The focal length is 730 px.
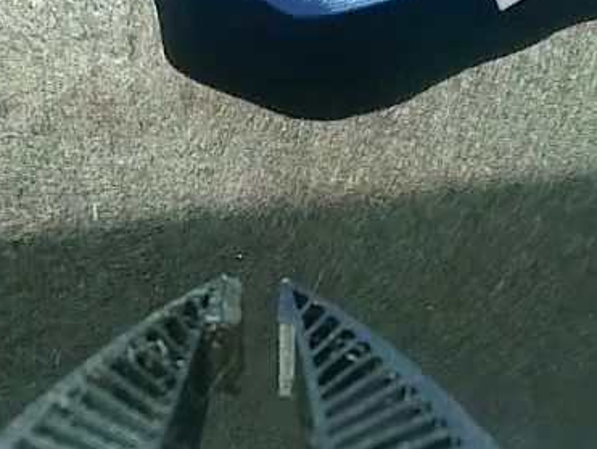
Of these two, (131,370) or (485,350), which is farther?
(485,350)

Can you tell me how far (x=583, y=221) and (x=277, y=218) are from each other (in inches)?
3.84

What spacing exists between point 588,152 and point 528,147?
20 mm

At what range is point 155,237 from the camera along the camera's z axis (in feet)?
0.706

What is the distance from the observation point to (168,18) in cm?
21.9

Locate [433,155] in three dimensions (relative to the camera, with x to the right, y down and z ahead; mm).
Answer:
(42, -22, 231)

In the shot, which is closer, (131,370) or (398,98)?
(131,370)

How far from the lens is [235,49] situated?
0.222 m

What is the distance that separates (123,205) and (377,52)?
0.303ft

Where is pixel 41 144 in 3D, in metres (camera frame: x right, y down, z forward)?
(-0.076, -0.024, 0.211)

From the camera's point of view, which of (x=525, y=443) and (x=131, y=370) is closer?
(x=131, y=370)

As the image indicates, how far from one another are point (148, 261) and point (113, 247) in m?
0.011

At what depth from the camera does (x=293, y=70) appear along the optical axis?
22.5 cm

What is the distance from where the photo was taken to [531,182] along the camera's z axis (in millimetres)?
235

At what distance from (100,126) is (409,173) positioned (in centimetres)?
9.6

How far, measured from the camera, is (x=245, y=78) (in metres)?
0.222

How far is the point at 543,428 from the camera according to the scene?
232mm

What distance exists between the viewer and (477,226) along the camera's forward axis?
23.2 cm

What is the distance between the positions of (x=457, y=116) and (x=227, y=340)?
0.134 meters

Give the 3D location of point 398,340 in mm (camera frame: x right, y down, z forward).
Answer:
(30, 35, 226)

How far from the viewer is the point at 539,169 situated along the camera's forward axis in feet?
0.775
